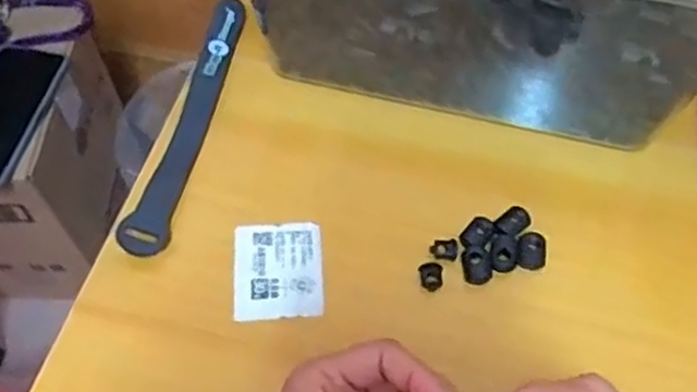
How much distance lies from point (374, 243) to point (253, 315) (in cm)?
8.0

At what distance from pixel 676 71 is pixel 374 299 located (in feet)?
0.696

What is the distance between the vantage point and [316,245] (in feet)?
1.381

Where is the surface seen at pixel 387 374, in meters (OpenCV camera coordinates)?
(0.017, 0.079, 0.322)

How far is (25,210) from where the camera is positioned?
77.0 centimetres

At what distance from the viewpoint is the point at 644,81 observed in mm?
420

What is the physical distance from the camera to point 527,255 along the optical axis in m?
0.413

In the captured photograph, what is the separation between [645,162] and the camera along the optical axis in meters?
0.461

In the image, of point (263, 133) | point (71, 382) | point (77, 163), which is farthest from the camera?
point (77, 163)

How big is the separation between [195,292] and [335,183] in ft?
0.367

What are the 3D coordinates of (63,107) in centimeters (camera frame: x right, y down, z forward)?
(-30.1, -9.4, 77.3)

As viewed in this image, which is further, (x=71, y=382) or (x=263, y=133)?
(x=263, y=133)

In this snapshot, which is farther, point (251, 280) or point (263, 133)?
point (263, 133)

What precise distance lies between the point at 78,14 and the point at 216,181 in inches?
18.84

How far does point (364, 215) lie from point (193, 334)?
12.1 centimetres

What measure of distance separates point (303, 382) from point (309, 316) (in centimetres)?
7.1

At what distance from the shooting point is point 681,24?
0.400 meters

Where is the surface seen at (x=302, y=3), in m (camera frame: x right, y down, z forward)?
(-0.026, -0.110, 0.416)

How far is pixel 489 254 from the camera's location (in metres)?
0.412

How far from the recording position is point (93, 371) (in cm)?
37.3

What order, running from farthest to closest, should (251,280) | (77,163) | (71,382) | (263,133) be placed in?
(77,163)
(263,133)
(251,280)
(71,382)

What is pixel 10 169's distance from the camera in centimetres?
70.8
